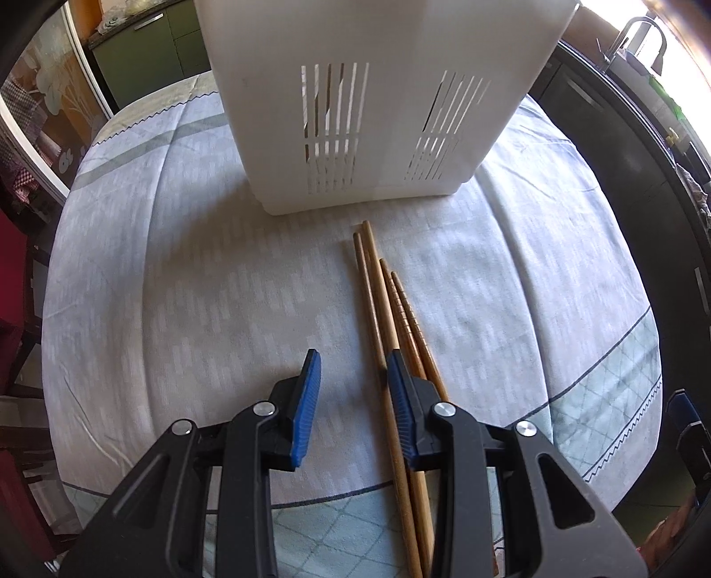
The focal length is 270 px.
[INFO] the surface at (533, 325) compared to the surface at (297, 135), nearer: The surface at (297, 135).
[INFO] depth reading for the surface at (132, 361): 120 mm.
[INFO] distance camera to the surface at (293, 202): 147 mm.
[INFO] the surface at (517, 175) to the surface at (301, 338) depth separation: 55 mm.
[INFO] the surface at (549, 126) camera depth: 237 mm.
